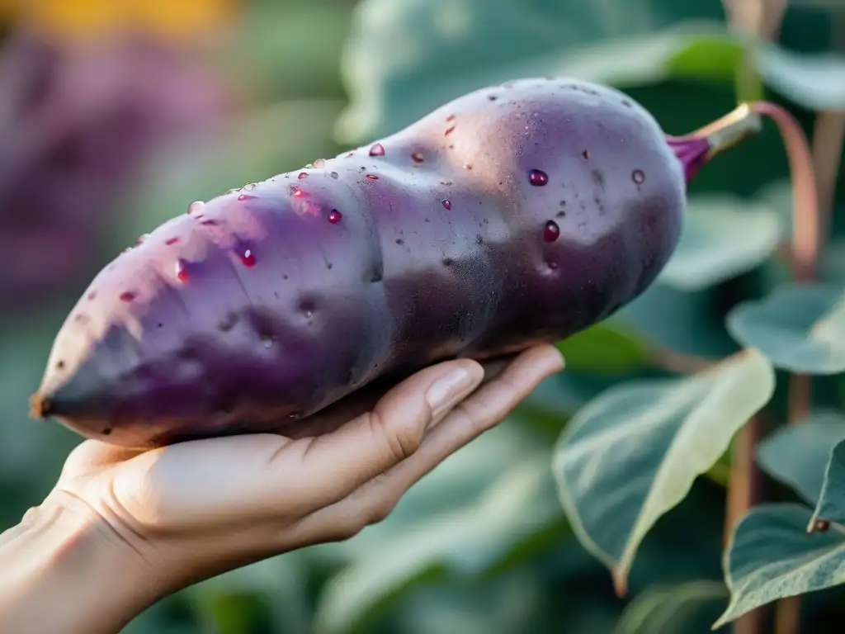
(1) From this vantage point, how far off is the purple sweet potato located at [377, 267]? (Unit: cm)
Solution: about 48.0 cm
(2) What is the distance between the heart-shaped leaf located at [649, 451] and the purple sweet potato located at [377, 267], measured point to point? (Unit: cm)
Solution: about 15.4 cm
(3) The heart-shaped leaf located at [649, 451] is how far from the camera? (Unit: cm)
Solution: about 58.0 cm
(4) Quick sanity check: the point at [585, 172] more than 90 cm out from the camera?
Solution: no
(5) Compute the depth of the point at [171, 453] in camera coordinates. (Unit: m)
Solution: about 0.473 m
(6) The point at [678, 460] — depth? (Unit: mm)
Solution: about 557 mm
